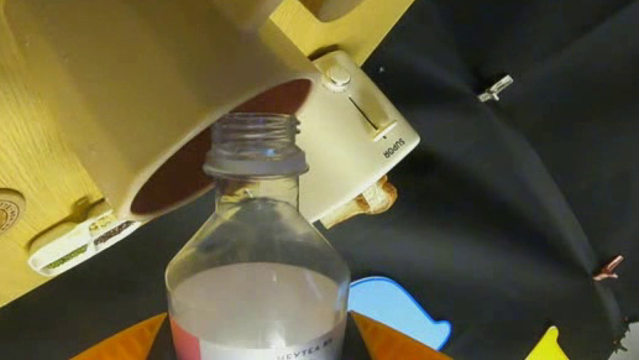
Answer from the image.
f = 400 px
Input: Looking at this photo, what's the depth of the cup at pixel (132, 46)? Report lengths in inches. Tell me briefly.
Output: From the viewpoint of this photo, the cup at pixel (132, 46) is 3.5 inches away.
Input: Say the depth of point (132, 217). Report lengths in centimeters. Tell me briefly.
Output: The range from the camera to point (132, 217) is 10.6 centimeters.
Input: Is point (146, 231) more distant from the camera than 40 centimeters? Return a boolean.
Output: True
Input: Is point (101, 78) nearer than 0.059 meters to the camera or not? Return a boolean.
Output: False
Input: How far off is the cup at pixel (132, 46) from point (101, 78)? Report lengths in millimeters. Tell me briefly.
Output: A straight line from point (101, 78) to the cup at pixel (132, 46) would be 12 millimeters long.
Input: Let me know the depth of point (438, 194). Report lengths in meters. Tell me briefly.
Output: Point (438, 194) is at a depth of 0.933 meters.
